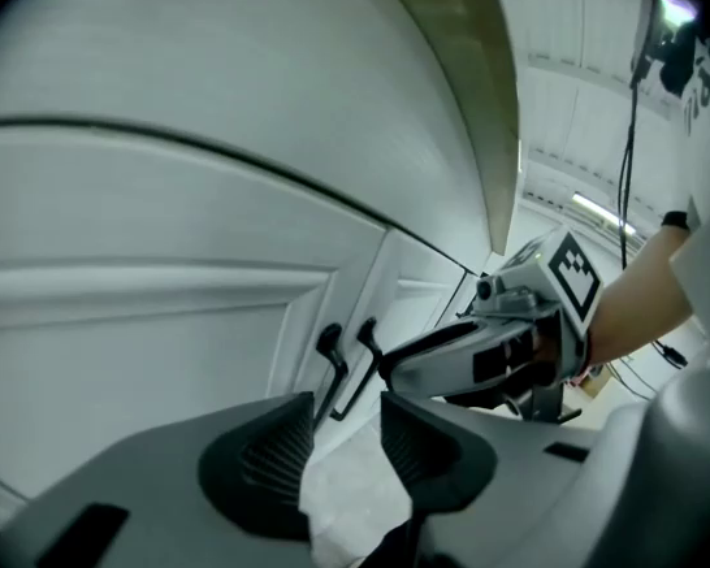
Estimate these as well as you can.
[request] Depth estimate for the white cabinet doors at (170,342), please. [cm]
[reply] Its depth is about 5.5 cm.
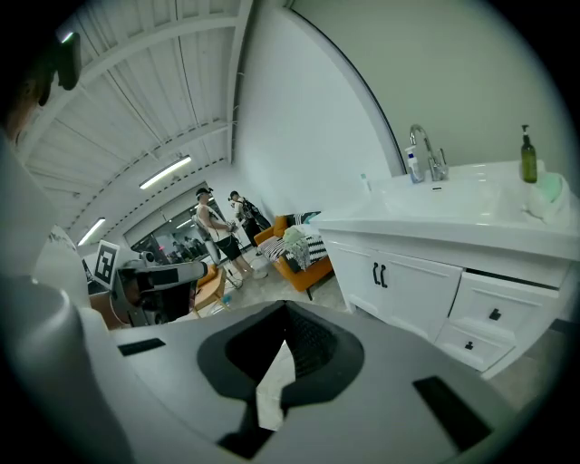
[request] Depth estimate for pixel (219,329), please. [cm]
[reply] Its depth is about 6.1 cm.
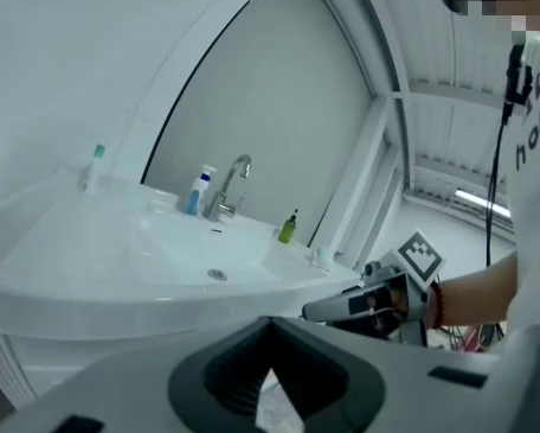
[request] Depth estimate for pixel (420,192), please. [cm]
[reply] Its depth is about 344.5 cm.
